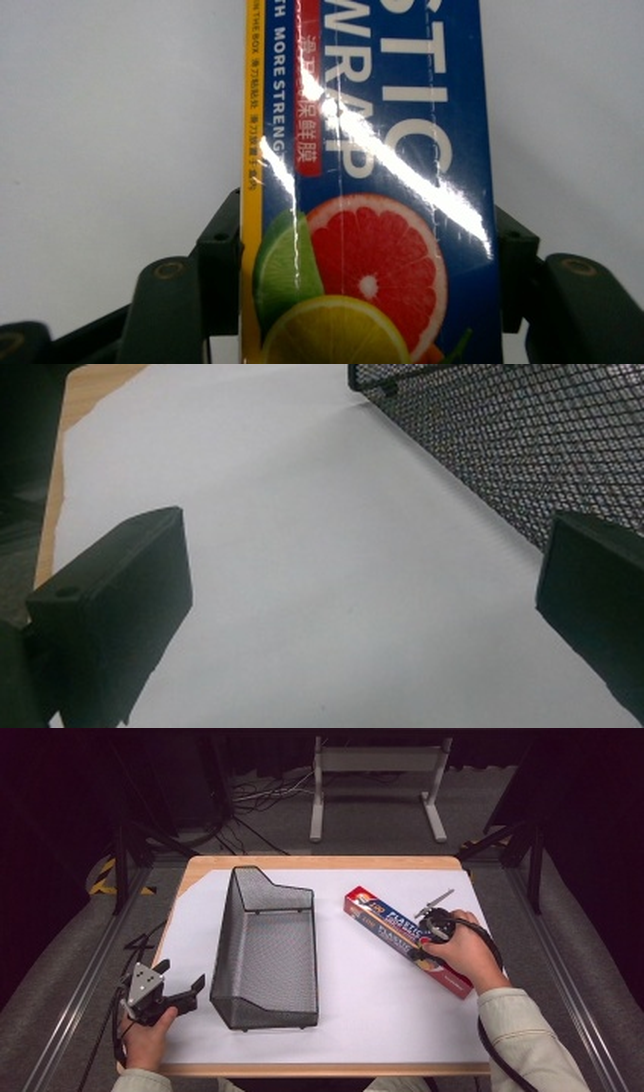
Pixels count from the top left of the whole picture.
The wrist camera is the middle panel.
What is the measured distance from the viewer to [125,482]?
0.790 feet

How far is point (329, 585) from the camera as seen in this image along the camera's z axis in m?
0.178

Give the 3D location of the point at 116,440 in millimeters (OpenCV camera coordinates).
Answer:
(-131, -67, 277)

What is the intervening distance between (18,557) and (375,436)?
128.7 centimetres

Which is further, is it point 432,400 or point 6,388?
point 6,388

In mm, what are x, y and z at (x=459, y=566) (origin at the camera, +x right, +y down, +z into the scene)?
(59, 8, 181)

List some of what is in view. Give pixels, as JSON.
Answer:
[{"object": "basket", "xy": [612, 434]}]

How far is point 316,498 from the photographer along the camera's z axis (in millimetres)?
221

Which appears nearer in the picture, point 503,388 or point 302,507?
point 302,507

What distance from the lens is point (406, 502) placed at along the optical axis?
0.706ft

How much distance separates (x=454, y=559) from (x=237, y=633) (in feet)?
0.312

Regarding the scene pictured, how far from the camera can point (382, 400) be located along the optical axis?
28.8 cm

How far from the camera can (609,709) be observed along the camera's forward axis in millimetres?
133

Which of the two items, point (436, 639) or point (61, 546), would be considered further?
point (61, 546)

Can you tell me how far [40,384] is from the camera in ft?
3.943

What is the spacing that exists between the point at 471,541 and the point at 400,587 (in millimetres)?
44

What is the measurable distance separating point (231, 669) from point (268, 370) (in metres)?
0.271

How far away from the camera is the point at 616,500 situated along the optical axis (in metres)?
0.204
